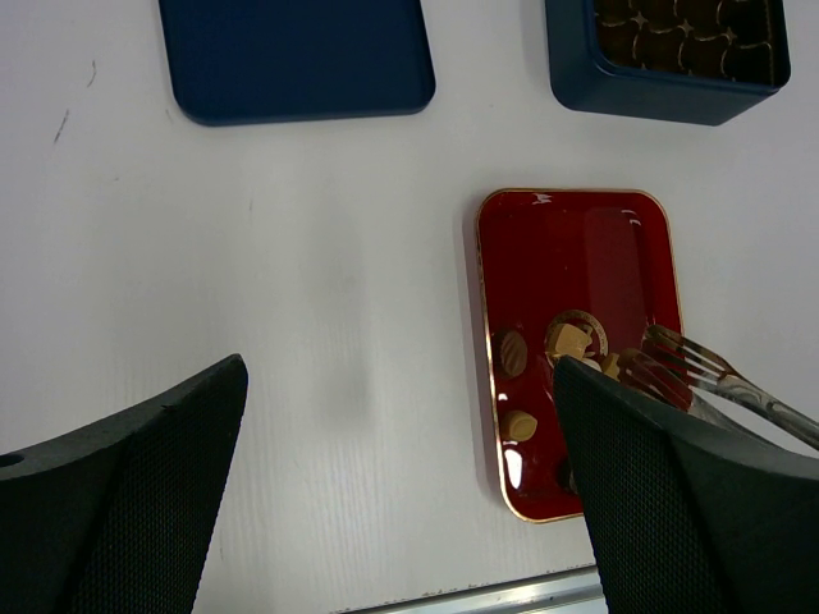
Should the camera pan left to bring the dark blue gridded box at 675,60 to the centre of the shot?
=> no
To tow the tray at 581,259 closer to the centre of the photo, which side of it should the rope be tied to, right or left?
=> left
